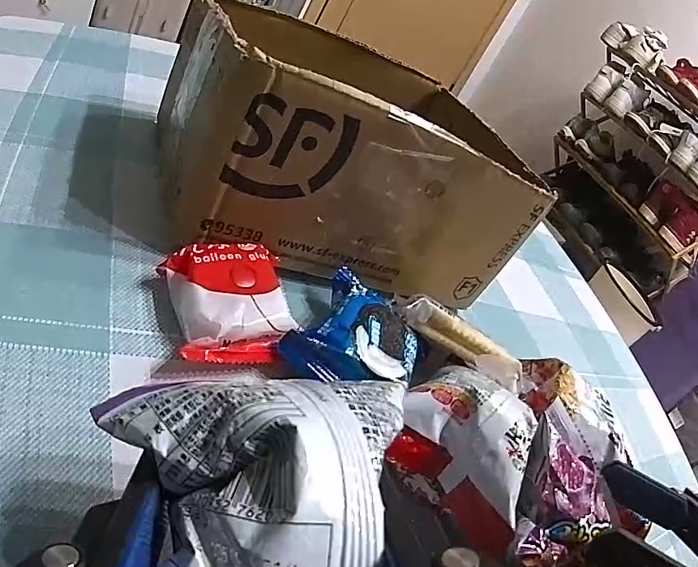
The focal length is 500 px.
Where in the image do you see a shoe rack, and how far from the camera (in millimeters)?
[662,167], 1470 millimeters

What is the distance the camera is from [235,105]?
0.198m

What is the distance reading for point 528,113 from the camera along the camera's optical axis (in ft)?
7.437

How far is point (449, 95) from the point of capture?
37.7 cm

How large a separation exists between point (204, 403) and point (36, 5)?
1.703m

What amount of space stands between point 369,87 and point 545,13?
243.4 centimetres

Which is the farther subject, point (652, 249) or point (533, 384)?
point (652, 249)

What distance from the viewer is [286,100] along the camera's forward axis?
0.201 m

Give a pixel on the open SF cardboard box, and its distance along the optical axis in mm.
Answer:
[355,182], 240 mm

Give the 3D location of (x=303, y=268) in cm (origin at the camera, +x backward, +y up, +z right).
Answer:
(-27.0, 0.8, -2.4)

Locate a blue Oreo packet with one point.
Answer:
[355, 336]

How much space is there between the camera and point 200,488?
9.2 centimetres

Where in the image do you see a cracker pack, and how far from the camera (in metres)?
[460,332], 0.255 metres

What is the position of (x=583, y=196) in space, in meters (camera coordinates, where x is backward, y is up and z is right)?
(-1.774, 0.348, 0.917)

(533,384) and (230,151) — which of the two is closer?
(230,151)

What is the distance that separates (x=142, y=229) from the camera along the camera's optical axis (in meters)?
0.247

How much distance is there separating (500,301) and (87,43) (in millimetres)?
441

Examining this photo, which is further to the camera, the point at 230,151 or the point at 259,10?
the point at 259,10

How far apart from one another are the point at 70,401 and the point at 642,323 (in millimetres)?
1446

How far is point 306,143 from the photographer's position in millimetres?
219

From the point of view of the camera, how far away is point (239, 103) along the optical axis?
197mm
